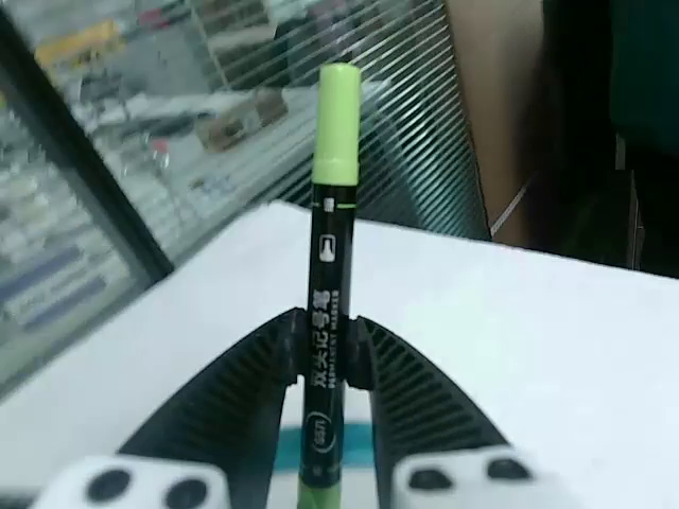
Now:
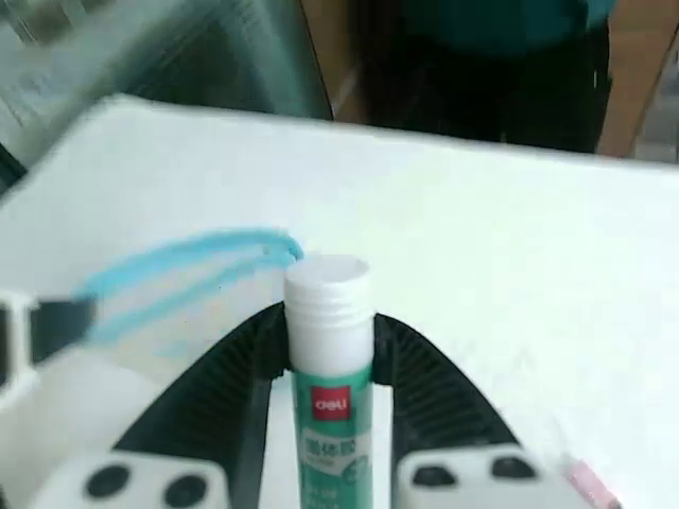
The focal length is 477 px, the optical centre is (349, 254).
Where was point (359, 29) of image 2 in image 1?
[525, 155]
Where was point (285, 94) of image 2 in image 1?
[441, 215]
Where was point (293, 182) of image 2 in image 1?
[452, 312]
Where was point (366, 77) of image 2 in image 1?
[529, 204]
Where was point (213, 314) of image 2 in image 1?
hidden
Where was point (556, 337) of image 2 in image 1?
out of view
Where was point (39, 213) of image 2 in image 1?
[174, 312]
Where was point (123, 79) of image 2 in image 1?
[285, 188]
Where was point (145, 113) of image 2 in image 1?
[298, 221]
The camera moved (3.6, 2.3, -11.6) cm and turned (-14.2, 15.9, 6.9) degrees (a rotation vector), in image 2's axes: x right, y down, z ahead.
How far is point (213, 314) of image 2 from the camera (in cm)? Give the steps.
Same point in image 1: hidden, so can't triangulate
Depth ≈ 48.3 cm
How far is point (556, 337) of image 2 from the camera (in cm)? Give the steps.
Same point in image 1: out of view, so can't triangulate
Depth ≈ 40.1 cm
